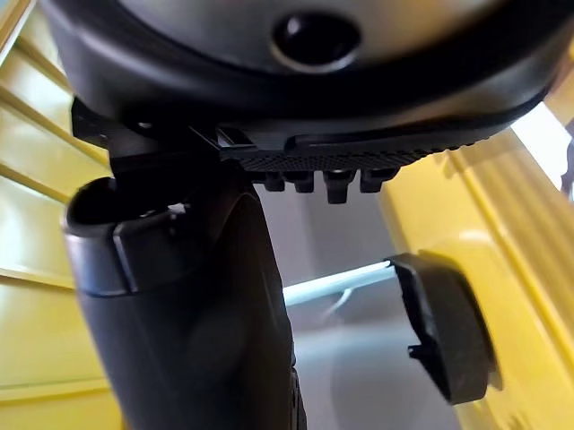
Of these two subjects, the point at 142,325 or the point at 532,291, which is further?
the point at 532,291

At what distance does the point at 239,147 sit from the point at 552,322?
172mm

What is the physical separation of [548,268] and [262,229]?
0.512ft

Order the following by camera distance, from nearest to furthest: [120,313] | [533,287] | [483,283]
[120,313]
[533,287]
[483,283]

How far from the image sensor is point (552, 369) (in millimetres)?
136

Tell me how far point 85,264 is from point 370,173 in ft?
0.311

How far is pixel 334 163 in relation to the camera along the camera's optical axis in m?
0.082

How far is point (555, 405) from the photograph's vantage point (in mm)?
137

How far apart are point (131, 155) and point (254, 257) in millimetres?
37

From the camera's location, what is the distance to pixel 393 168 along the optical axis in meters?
0.097

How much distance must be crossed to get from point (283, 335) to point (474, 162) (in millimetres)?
160

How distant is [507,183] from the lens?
157 millimetres

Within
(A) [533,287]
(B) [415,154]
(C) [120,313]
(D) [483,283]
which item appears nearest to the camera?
(C) [120,313]

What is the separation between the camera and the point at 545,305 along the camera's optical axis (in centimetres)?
13.6

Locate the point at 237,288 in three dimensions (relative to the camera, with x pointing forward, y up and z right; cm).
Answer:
(5.9, -1.5, -1.2)

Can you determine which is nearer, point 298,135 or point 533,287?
point 298,135

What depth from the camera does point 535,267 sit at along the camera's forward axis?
141mm

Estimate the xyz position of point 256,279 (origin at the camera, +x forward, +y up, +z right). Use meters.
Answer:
(0.068, -0.015, -0.009)

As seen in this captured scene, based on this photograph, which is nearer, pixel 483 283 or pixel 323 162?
pixel 323 162

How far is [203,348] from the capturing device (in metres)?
0.055

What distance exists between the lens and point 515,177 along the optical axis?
15.6 cm

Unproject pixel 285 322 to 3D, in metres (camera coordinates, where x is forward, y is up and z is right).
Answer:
(0.087, -0.033, -0.002)

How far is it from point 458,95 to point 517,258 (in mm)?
140
